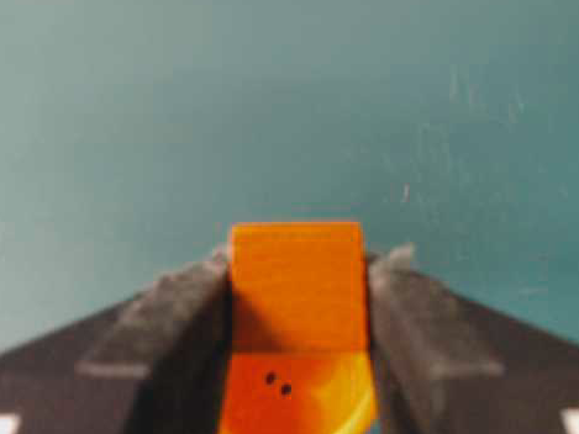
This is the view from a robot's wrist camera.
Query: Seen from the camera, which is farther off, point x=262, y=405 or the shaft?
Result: I don't see any shaft in this image.
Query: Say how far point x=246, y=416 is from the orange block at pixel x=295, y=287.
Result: My estimate is 3.8 inches.
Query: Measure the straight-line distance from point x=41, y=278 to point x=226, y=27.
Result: About 4.3 inches, straight-line.
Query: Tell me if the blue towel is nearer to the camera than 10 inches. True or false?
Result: I don't see a blue towel.
